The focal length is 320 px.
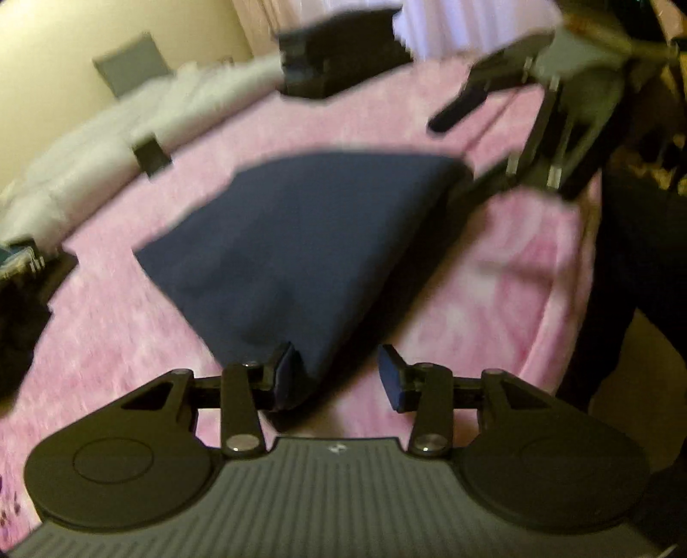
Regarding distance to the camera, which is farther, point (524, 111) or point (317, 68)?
point (317, 68)

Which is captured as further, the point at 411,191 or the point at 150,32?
the point at 150,32

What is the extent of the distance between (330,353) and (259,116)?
2.554 feet

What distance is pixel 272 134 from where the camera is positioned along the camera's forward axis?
1.921ft

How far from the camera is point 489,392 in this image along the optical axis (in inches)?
3.06

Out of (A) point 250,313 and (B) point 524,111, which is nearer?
(A) point 250,313

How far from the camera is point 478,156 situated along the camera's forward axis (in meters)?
0.29

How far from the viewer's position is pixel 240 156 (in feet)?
1.77

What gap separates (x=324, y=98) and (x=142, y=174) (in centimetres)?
50.9

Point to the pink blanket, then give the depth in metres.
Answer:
(493,274), 0.181 metres

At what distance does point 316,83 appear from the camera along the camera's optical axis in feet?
2.16

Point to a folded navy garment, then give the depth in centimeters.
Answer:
(300,240), 20.3 centimeters

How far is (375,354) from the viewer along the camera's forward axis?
163 millimetres

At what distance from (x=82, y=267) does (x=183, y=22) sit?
189.5 cm

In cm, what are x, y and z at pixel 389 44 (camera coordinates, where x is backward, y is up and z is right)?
(-67.5, 60.3, 14.0)

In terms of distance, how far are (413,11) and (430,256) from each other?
143.6 cm

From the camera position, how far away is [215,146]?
668 millimetres

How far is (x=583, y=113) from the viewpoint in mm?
119

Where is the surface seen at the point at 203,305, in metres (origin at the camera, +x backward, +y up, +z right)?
(-0.204, -0.022, -0.091)
